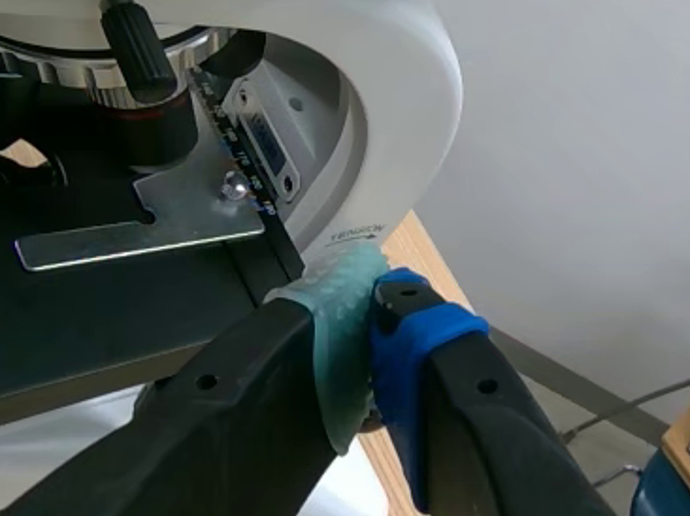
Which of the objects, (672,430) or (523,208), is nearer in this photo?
(672,430)

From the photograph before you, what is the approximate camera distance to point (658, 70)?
1.109m

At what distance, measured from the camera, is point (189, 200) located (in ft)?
0.747

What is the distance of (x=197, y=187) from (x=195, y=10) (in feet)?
0.283

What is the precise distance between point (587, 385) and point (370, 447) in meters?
1.269

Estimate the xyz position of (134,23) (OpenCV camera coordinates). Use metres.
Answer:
(-0.035, -0.039, 0.130)

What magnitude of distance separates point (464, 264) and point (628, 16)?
1.887 feet

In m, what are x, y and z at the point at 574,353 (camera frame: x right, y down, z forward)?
(0.485, 0.201, 1.512)

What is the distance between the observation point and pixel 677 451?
1.030 metres

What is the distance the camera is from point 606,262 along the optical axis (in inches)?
53.41

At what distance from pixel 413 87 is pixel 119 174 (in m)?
0.088

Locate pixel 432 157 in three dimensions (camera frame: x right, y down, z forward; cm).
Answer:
(3.0, -3.4, 25.1)

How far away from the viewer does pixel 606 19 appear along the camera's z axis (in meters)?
1.080

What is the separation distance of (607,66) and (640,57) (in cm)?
5.0

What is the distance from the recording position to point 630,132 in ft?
3.898

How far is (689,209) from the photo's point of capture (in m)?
1.234

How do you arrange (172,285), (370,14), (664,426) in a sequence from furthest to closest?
(664,426) > (172,285) > (370,14)

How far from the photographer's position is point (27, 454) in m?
0.289

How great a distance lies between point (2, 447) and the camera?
0.932 ft

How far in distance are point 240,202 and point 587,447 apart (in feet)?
4.909

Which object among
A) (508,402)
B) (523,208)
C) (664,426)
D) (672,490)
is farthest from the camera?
(664,426)

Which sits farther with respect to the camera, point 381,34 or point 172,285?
point 172,285

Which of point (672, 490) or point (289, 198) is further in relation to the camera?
point (672, 490)
